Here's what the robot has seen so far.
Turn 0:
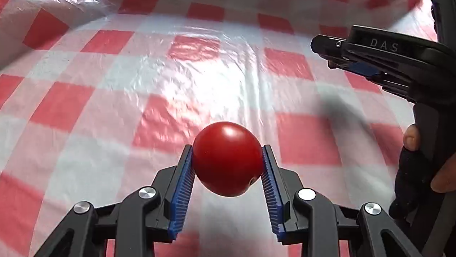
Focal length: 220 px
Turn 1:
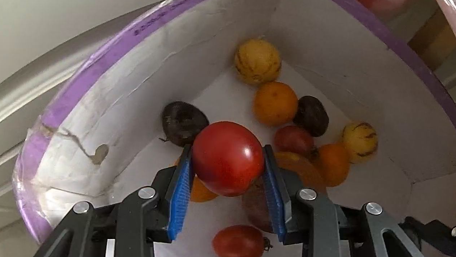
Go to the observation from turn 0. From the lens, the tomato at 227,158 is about 0.096 m away.
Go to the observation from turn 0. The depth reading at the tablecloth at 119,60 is 0.219 m.
